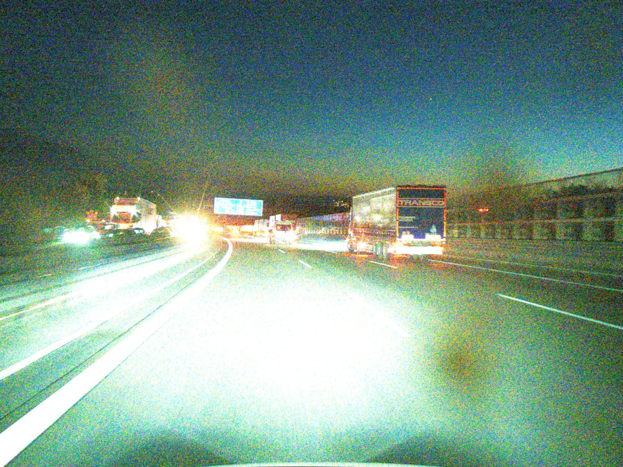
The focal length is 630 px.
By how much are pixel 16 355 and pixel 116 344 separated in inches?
59.2

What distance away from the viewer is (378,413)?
5373 mm

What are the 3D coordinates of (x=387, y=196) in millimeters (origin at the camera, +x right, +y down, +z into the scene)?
(4117, -1903, 34289)

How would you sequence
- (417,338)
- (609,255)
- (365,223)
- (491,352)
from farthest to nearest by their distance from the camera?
1. (365,223)
2. (609,255)
3. (417,338)
4. (491,352)

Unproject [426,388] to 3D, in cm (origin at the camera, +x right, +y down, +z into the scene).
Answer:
(114, 146, 625)

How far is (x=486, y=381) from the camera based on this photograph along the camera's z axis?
21.3ft

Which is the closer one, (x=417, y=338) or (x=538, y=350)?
(x=538, y=350)

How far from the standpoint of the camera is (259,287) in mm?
17378

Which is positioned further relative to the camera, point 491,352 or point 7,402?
point 491,352

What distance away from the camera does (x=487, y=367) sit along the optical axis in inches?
284

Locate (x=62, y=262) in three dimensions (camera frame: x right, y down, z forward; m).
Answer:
(-3.86, 0.42, 9.65)

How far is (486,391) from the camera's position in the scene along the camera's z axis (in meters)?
6.15

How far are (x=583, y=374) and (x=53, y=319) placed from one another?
7346 mm

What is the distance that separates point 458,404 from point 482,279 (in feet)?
53.0

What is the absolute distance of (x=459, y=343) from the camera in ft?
28.9

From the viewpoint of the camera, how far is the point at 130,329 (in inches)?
387

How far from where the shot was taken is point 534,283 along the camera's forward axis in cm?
1903

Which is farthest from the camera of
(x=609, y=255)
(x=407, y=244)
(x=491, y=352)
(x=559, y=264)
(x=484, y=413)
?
(x=407, y=244)

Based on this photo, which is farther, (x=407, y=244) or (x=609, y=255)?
(x=407, y=244)

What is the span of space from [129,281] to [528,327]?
10.0 metres

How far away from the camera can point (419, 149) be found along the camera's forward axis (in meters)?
30.9

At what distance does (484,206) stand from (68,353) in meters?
36.2

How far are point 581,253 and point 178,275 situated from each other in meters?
17.3
